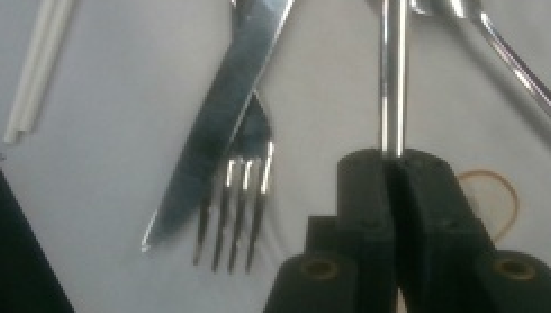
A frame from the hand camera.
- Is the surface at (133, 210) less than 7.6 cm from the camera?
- No
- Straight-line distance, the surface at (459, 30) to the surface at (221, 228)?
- About 11.6 cm
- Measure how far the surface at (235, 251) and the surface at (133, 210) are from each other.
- About 3.9 cm
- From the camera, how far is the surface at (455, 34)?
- About 17.8 cm
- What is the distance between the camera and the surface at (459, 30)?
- About 17.8 cm
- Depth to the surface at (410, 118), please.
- About 17.8 cm
